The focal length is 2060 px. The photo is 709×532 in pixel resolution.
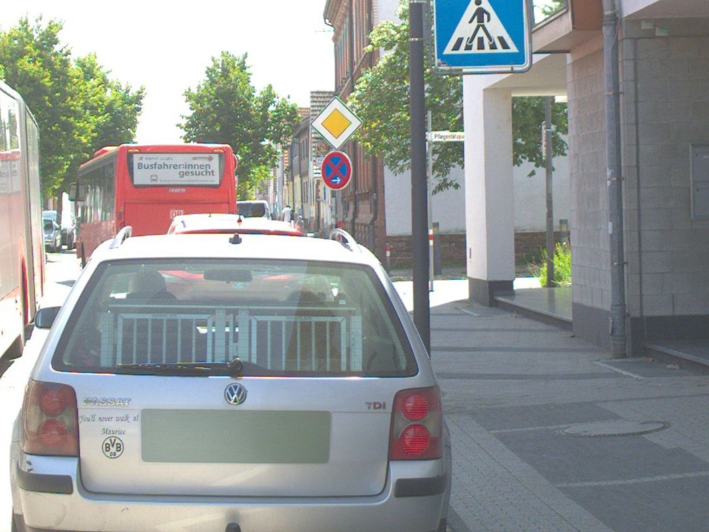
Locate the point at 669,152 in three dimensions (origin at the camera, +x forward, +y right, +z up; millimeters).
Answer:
(19416, 2955, 1056)

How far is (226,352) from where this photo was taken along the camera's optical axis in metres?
7.61

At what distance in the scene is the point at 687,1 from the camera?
57.7 ft

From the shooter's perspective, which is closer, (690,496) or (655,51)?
(690,496)

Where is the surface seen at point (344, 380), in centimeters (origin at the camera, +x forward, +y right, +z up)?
(748, -4, -41)

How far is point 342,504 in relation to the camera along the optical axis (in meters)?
7.32

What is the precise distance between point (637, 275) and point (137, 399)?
498 inches

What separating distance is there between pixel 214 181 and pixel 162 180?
1067 millimetres

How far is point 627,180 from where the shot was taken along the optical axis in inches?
766

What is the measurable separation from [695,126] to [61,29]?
5992cm

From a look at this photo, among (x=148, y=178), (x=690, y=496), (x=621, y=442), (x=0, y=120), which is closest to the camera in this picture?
(x=690, y=496)

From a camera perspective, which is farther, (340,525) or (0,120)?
(0,120)

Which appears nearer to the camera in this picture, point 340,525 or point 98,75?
point 340,525

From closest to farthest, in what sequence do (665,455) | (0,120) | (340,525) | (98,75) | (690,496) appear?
1. (340,525)
2. (690,496)
3. (665,455)
4. (0,120)
5. (98,75)

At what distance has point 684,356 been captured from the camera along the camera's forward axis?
733 inches

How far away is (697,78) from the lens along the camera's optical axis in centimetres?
1939

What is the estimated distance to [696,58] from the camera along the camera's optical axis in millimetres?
19387

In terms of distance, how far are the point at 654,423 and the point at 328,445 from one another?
7.13 metres

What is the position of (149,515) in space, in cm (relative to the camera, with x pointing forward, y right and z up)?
(732, -73, -88)

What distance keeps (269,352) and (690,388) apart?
9.31m

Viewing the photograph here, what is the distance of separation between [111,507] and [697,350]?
1212cm

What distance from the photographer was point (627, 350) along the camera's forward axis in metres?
20.1

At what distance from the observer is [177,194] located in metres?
41.8
